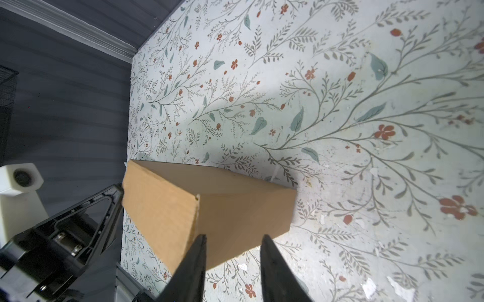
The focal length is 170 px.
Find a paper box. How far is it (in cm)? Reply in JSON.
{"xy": [182, 200], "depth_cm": 11.7}
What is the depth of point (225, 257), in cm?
13.5
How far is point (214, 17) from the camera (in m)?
0.362
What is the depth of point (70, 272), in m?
0.174
